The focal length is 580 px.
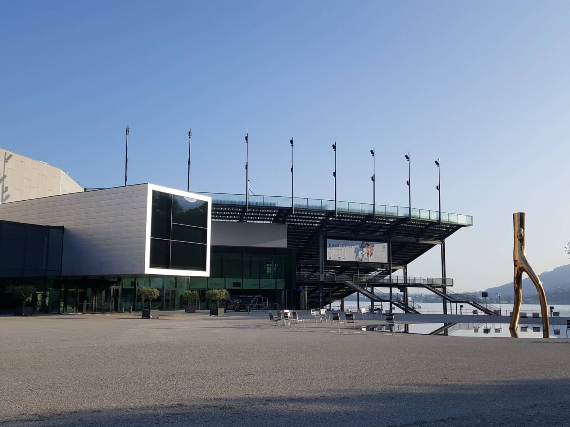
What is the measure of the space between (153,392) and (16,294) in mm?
32196

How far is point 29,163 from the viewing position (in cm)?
5553

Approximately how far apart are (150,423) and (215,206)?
4649 cm

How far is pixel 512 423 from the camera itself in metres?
7.16

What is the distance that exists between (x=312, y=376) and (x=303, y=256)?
58.0 metres

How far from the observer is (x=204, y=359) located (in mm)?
13350

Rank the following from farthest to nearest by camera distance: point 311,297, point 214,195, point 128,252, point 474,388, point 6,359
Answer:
point 311,297 → point 214,195 → point 128,252 → point 6,359 → point 474,388

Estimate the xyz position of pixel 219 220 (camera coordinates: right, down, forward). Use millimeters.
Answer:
(-6577, 689, 57969)

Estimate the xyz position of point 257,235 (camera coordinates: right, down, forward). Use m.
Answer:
(-2.73, 2.23, 57.59)

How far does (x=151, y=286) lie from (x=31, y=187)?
1906 centimetres

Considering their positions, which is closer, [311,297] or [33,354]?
[33,354]

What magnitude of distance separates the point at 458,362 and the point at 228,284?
44.0 metres

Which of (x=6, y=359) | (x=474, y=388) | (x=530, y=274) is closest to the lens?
(x=474, y=388)

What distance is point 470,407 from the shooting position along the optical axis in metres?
8.11

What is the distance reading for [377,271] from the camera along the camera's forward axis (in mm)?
69310

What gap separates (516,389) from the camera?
9.62 metres

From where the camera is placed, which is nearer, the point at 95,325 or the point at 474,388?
the point at 474,388

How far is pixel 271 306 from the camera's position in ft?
182

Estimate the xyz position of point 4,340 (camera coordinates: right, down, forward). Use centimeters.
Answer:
(-873, 397, 1803)

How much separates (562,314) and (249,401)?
4769 cm

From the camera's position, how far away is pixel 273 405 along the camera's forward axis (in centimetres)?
811

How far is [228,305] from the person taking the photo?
175ft

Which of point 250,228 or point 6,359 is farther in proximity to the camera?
point 250,228
